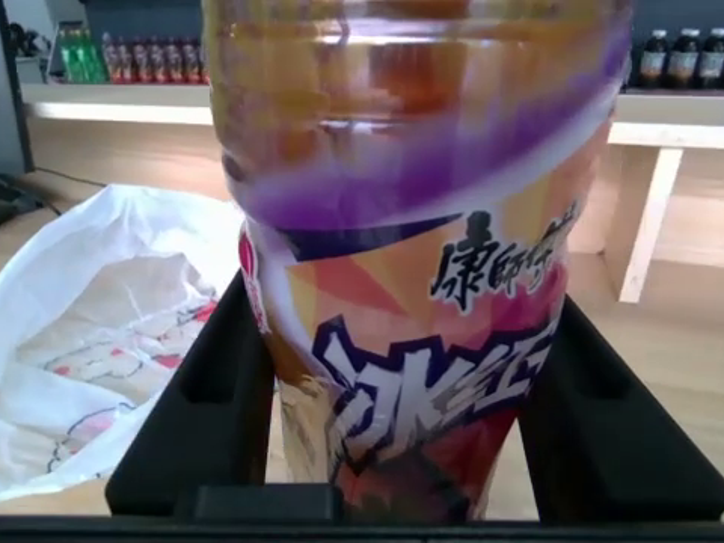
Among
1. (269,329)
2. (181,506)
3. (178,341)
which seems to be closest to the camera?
(181,506)

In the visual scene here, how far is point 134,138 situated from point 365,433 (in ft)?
2.375

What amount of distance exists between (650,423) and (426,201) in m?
0.050

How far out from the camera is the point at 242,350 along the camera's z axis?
0.091 m

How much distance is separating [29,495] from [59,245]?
0.240 m

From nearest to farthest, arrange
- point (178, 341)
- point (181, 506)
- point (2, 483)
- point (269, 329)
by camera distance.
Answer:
point (181, 506) → point (269, 329) → point (2, 483) → point (178, 341)

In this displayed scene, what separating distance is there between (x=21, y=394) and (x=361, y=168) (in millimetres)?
442

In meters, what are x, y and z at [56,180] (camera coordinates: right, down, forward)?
(-0.486, -0.145, 0.769)

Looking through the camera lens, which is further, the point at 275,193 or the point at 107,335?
the point at 107,335

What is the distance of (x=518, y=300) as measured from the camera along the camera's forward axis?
0.244 ft

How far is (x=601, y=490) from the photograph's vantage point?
2.66 inches

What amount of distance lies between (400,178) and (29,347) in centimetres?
49.1

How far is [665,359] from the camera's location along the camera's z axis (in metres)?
0.424

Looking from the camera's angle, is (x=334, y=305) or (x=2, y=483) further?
(x=2, y=483)

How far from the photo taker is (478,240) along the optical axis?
0.219 ft

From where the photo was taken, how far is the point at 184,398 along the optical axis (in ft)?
0.261

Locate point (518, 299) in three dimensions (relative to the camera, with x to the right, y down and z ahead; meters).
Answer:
(0.023, 0.004, 0.074)

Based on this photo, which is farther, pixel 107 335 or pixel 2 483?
pixel 107 335

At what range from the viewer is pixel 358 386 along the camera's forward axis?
0.263 feet

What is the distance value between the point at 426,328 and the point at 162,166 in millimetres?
721

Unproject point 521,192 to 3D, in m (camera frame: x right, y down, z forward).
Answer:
(0.021, -0.010, 0.065)

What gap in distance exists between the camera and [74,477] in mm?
304

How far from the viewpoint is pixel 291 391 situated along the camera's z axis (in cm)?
9.3
